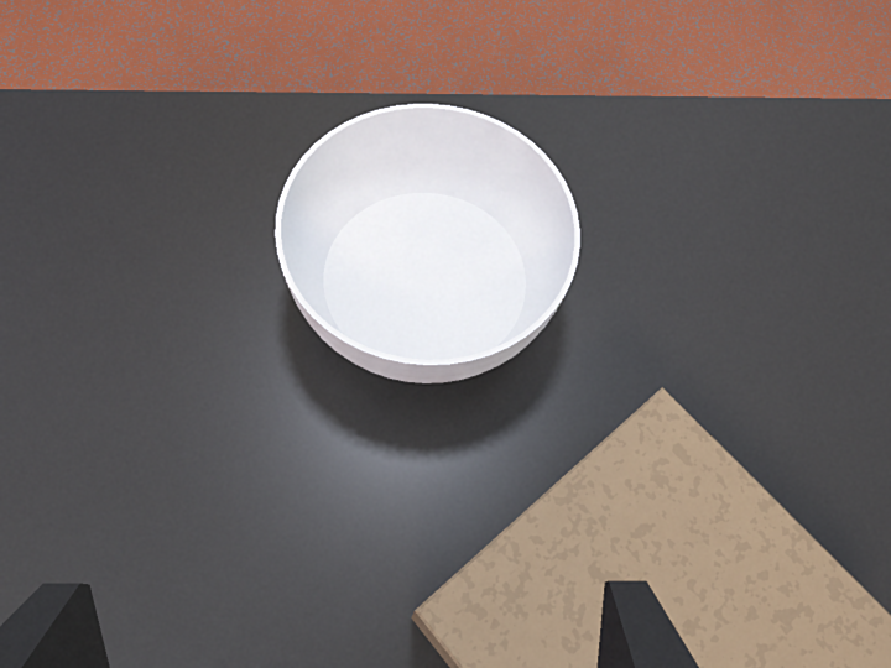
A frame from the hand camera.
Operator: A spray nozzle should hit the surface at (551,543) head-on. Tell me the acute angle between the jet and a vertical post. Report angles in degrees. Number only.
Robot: 0
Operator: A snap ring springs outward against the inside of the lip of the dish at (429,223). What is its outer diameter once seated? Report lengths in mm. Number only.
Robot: 99
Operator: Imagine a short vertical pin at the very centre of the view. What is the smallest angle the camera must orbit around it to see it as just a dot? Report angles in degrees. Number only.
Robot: 24
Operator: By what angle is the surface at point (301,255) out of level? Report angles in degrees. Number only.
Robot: 70
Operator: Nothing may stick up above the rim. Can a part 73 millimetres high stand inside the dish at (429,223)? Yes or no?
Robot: No
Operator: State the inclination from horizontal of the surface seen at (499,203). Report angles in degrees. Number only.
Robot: 59
